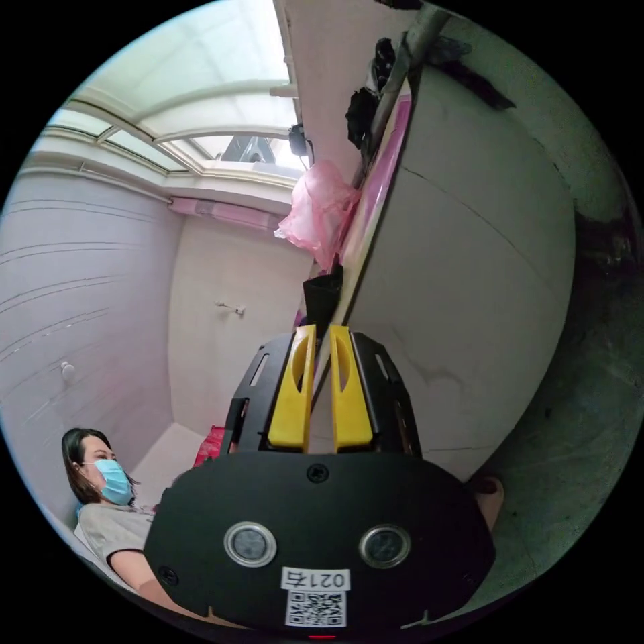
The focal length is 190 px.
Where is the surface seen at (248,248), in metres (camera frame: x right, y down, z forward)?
(-0.977, -1.027, 2.204)

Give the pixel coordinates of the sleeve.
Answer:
(323, 295)

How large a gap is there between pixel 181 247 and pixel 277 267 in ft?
5.117

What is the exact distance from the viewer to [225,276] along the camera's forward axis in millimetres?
2309

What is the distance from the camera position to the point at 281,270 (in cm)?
229.2

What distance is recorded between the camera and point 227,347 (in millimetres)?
2642

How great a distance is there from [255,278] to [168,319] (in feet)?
5.688

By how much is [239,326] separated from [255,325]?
25.9cm

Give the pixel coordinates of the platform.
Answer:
[463, 268]

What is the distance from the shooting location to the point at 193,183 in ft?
4.343

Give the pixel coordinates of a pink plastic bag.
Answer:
(318, 211)

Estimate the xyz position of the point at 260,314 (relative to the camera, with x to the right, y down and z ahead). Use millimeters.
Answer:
(-866, -199, 2479)

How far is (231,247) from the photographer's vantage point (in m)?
2.197

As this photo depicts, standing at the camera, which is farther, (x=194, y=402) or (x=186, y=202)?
(x=194, y=402)

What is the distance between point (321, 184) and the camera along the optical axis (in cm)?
59.3

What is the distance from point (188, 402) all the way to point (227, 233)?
3151mm

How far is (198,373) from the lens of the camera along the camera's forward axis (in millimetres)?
2801

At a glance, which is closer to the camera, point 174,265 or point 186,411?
point 174,265

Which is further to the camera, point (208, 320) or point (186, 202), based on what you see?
point (208, 320)

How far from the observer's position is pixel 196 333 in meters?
2.568
